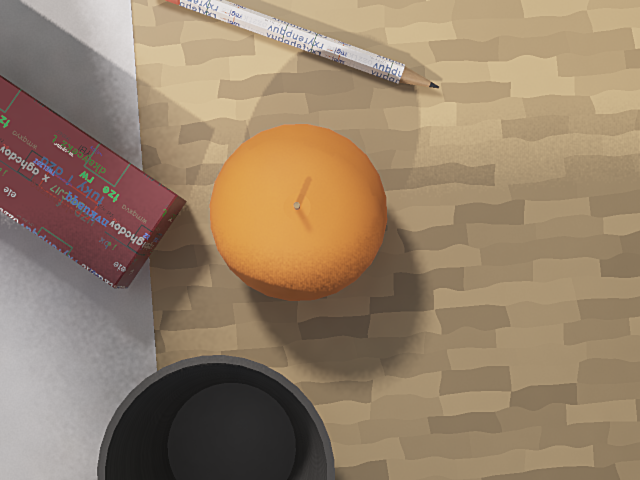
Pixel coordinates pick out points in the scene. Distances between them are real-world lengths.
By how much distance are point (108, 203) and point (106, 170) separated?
0.014 metres

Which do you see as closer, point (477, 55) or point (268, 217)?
point (268, 217)

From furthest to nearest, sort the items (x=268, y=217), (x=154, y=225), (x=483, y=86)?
(x=483, y=86), (x=154, y=225), (x=268, y=217)

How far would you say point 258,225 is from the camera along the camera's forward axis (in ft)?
1.561

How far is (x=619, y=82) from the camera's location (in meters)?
0.546

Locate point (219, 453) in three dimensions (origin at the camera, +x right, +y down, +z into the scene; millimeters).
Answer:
(-45, 96, 533)

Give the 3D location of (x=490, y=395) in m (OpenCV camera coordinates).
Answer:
(0.077, 0.071, 0.539)

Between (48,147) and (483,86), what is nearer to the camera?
(48,147)

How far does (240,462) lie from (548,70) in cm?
22.7

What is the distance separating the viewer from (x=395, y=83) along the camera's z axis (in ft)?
1.791

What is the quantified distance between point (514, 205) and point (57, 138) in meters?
0.206

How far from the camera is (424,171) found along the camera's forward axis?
544mm

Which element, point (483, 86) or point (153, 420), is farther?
point (483, 86)

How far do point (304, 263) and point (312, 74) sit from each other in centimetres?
10.9

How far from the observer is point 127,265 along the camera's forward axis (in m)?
0.505

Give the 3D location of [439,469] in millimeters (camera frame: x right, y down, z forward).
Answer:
(54, 104, 538)

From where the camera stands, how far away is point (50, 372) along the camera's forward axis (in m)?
0.539

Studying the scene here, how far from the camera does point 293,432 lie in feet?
1.751

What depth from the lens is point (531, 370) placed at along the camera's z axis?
1.772 ft

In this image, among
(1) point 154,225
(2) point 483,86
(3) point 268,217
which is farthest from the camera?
(2) point 483,86

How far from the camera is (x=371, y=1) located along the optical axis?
1.797ft

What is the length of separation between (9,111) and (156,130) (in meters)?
0.069

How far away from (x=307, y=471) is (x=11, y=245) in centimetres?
17.1
